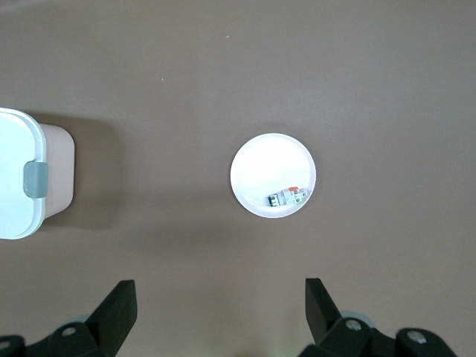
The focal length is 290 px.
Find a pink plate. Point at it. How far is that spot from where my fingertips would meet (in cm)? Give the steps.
Where the fingertips would meet: at (220, 284), depth ≈ 16.4 cm
Pink plate: at (253, 160), depth ≈ 63.8 cm
Forward = object depth − fingertip depth = 63.8 − 16.4 = 47.4 cm
Right of the fingertips ≈ 4.1 cm
Down from the fingertips ≈ -10.3 cm
Total distance = √(forward² + right² + down²) = √(47.4² + 4.1² + (-10.3)²) = 48.7 cm
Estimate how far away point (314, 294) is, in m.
0.131
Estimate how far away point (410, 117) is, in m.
0.611
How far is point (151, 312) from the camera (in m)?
0.697
